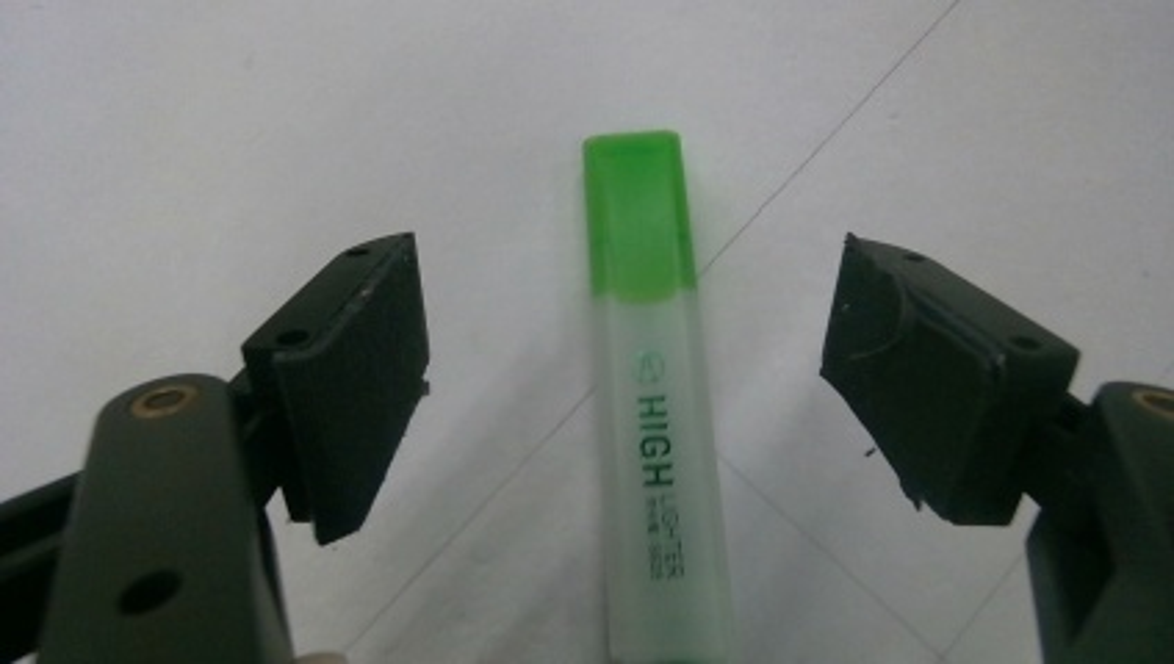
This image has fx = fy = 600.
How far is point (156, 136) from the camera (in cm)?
16.3
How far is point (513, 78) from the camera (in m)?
0.160
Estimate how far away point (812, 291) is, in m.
0.143
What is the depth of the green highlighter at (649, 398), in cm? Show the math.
True size ≈ 2.2 cm
Edges: (601, 401), (706, 396)
Size in pixels = √((706 - 601)² + (401 - 396)²) = 105 px
Depth = focal length × true size / size in pixels = 600 × 2.2 / 105 = 12.6 cm
